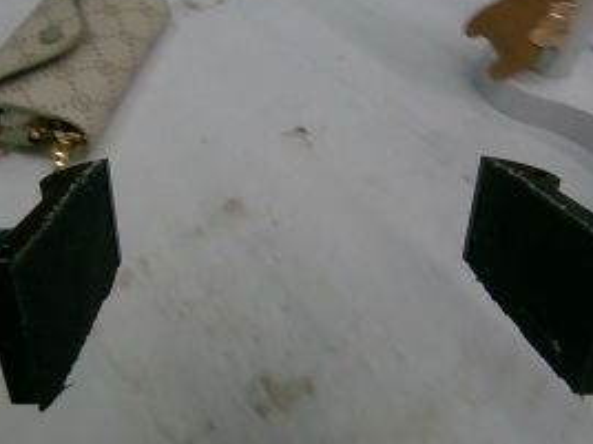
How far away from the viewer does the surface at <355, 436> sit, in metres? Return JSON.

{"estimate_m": 0.149}

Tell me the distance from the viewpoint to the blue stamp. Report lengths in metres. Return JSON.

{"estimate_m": null}

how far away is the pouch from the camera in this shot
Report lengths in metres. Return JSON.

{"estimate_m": 0.202}

